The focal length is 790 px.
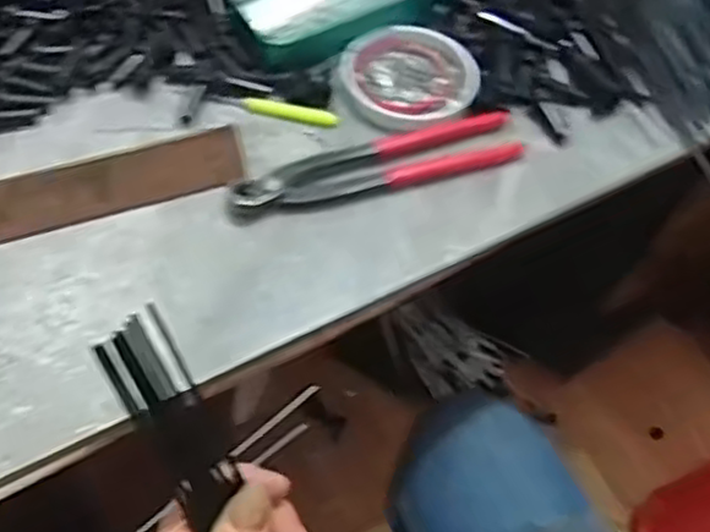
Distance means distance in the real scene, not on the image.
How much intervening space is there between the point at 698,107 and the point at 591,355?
42.17 inches

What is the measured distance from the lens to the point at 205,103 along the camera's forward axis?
1.832ft

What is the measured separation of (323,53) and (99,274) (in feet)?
0.772

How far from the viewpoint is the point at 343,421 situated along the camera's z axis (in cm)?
131.3

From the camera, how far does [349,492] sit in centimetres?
132.0

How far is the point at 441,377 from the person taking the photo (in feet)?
4.456

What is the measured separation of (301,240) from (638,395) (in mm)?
1126

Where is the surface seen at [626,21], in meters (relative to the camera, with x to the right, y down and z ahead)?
(0.203, -0.186, 0.639)

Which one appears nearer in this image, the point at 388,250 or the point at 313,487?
the point at 388,250

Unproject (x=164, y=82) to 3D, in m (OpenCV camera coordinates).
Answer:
(-0.139, -0.132, 0.563)

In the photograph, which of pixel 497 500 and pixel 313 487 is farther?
pixel 313 487

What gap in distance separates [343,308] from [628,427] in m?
1.106

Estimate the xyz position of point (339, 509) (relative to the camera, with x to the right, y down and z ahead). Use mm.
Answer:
(-31, 407, 1325)

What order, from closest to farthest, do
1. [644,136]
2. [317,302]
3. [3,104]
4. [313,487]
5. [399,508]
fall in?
[317,302] → [3,104] → [644,136] → [399,508] → [313,487]

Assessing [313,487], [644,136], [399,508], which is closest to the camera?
[644,136]

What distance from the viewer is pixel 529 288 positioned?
1.609 m

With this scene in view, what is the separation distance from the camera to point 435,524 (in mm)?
633

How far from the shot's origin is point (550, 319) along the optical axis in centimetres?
162.7

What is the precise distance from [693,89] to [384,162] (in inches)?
9.79

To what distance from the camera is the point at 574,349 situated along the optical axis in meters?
1.645

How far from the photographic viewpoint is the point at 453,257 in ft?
1.728

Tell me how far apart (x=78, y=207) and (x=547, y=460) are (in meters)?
0.422

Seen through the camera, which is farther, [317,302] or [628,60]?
[628,60]
